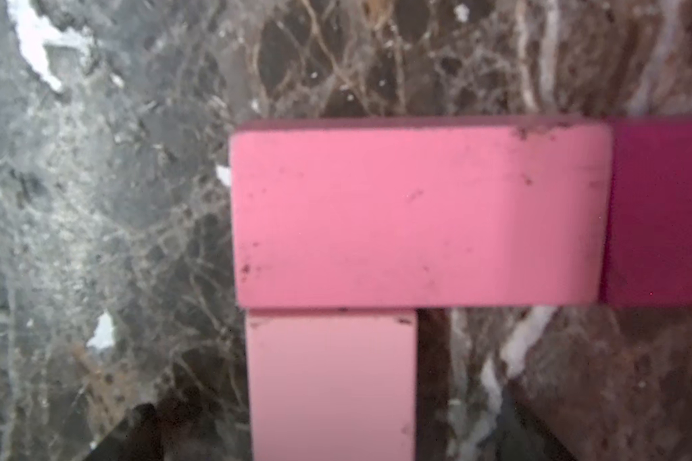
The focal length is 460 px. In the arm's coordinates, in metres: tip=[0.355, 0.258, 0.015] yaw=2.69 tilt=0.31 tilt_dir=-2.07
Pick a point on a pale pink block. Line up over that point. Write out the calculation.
Pale pink block: at (334, 456)
Going straight down, the gripper lands at: (326, 425)
Gap right in the picture ~ 0.001 m
Gap up in the picture ~ 0.004 m
Picture right, in the arm's axes = (cos(yaw), sin(yaw)) = (cos(2.69), sin(2.69)) = (-0.900, 0.436)
Picture up, in the arm's axes = (-sin(yaw), cos(yaw)) = (-0.436, -0.900)
Move = gap right * picture right + gap up * picture up = 0.001 * (-0.900, 0.436) + 0.004 * (-0.436, -0.900) = (-0.003, -0.003) m
Goal = tip + move = (0.355, 0.258) + (-0.003, -0.003) = (0.352, 0.255) m
Distance to move = sqrt((-0.003)**2 + (-0.003)**2) = 0.004 m
Lined up already (within 0.02 m)? 0.004 < 0.02, so yes
